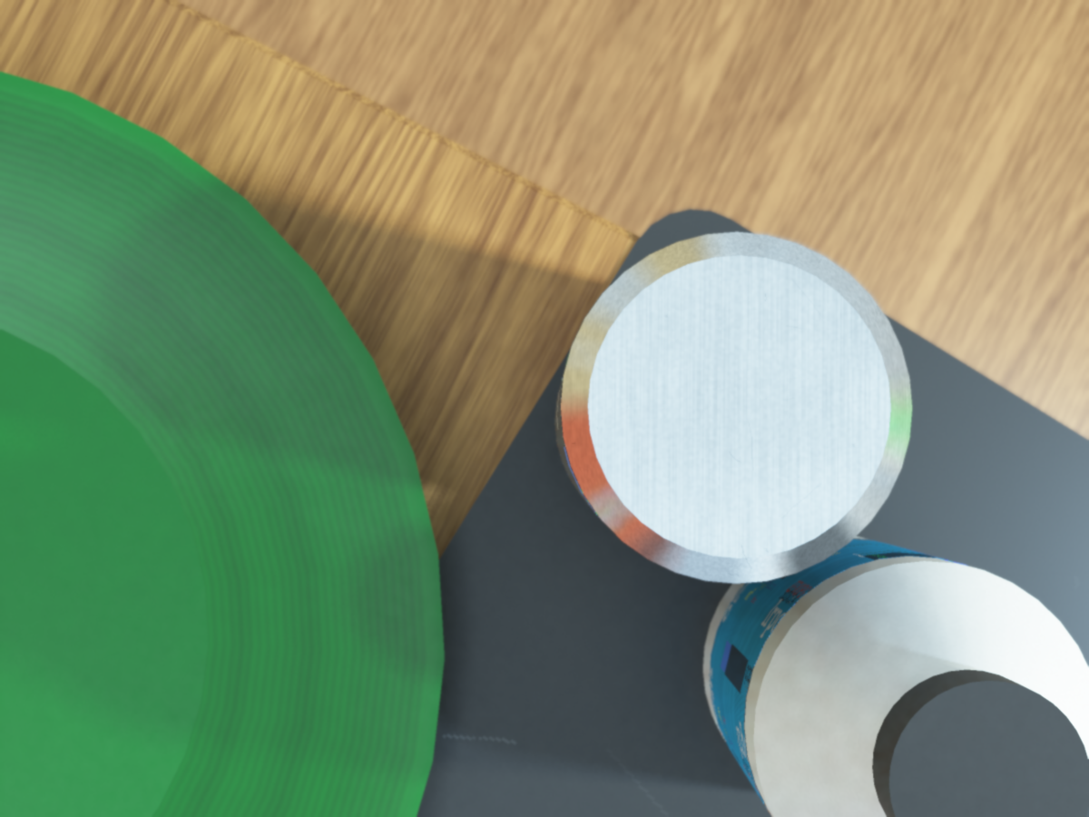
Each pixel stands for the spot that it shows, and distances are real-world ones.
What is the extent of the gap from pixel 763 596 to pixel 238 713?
0.403 ft

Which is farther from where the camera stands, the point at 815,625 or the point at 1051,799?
the point at 815,625

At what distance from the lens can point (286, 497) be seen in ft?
1.234

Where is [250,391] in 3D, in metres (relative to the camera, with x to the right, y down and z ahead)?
(-0.065, -0.004, 0.376)

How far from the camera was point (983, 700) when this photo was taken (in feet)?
0.828

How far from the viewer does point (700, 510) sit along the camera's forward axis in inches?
9.96

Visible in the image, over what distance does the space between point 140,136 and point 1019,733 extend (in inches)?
8.79

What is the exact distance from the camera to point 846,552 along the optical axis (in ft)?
1.092

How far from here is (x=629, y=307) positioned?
0.254m

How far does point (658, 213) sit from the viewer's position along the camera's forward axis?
100.0 centimetres

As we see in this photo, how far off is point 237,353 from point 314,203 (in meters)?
0.040

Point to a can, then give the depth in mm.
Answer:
[734, 408], 253 mm

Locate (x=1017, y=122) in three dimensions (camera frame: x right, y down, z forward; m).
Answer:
(0.278, -0.168, 1.001)

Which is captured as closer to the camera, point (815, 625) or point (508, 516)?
point (815, 625)

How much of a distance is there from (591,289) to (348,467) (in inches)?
2.72

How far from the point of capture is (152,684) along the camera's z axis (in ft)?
1.256

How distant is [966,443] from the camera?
38.7 centimetres

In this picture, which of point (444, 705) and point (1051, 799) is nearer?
point (1051, 799)
